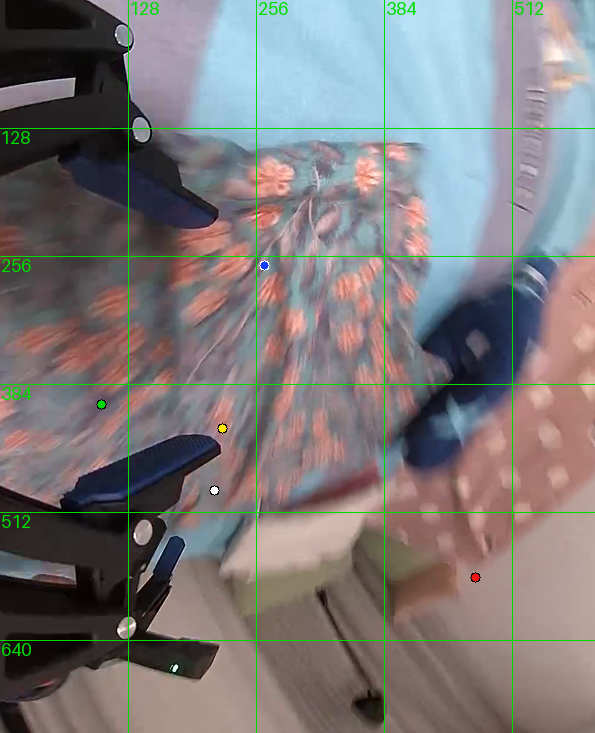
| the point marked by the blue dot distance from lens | 18.3 cm |
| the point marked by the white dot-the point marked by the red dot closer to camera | The point marked by the white dot |
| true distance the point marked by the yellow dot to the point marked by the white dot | 11.8 cm |
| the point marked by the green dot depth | 20.0 cm |
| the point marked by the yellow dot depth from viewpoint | 27.8 cm |
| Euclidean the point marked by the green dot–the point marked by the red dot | 167.3 cm |
